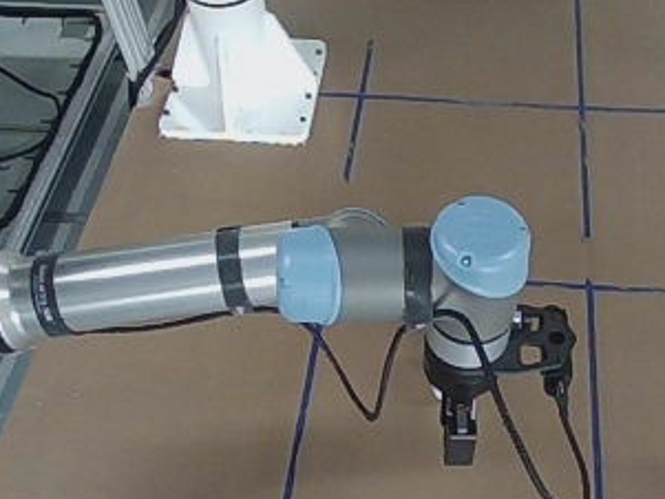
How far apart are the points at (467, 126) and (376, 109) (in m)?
0.17
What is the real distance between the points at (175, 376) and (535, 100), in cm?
79.7
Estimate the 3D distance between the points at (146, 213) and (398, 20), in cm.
64.7
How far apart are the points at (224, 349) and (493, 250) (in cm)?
67.9
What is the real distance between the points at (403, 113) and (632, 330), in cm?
57.8
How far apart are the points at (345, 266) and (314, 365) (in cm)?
56.2
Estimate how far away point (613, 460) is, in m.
1.08
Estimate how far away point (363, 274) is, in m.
0.61
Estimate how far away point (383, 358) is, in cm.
115.9
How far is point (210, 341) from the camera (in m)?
1.19
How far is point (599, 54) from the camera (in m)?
1.56
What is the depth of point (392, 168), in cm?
138.2
